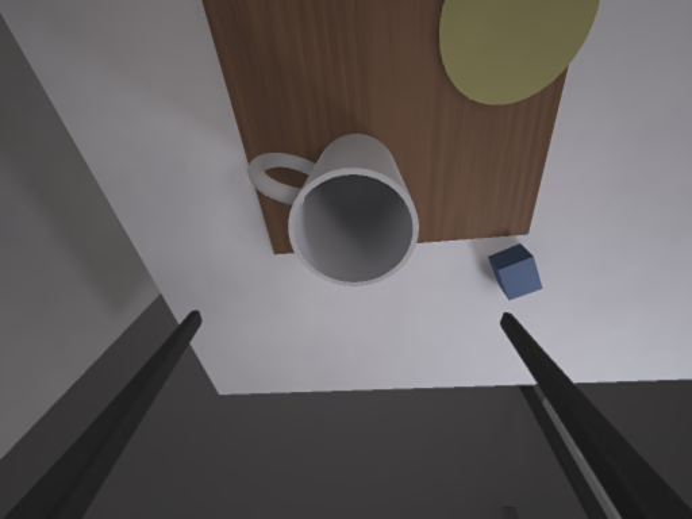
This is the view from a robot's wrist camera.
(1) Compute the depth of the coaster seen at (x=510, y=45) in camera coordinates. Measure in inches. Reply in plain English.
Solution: The z-distance from the camera to the coaster seen at (x=510, y=45) is 7.6 in.
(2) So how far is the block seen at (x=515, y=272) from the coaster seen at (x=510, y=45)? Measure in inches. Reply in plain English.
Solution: The Euclidean distance from the block seen at (x=515, y=272) to the coaster seen at (x=510, y=45) measures 7.0 in.
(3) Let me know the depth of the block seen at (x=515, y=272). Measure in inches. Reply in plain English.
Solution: The block seen at (x=515, y=272) appears at a camera distance of 10.4 in.
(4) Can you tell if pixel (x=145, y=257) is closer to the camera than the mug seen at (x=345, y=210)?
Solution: Nope.
